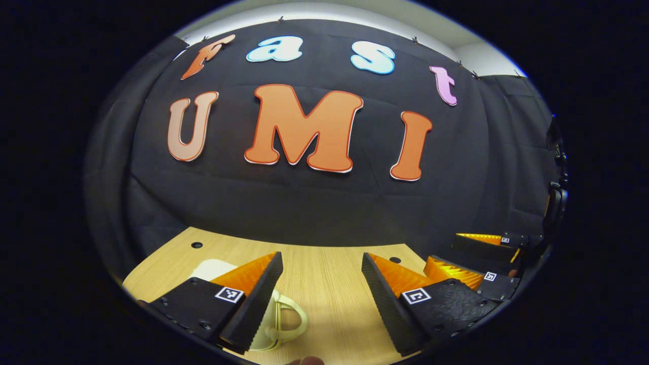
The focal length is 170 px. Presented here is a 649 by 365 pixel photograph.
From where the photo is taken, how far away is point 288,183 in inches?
23.04

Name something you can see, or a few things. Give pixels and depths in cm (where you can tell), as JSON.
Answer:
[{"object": "pale wooden table", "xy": [324, 284], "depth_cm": 48.0}, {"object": "black cloth wall", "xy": [324, 203], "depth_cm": 62.8}, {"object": "cream-white suitcase", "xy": [215, 268]}]

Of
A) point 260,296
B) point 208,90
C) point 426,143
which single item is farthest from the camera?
point 426,143

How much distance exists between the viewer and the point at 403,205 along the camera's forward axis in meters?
0.679

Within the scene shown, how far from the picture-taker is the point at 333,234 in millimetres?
674

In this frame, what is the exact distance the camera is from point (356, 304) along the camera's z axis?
0.392 metres

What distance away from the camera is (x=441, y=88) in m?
0.503

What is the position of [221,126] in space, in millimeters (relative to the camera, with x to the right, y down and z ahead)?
(-388, -254, 487)

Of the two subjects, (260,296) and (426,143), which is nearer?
(260,296)

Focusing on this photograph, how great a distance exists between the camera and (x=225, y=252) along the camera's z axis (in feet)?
1.777

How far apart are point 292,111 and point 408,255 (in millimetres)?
884

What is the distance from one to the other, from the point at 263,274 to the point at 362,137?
0.580 metres

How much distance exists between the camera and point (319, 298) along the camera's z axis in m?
0.412

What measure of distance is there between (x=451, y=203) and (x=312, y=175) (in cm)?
80.5

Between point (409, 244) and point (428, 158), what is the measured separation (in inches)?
20.86

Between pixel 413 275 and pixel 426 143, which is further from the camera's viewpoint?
pixel 426 143

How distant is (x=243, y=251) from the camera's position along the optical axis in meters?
0.576

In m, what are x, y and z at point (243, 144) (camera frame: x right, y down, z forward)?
(-0.291, -0.170, 0.520)
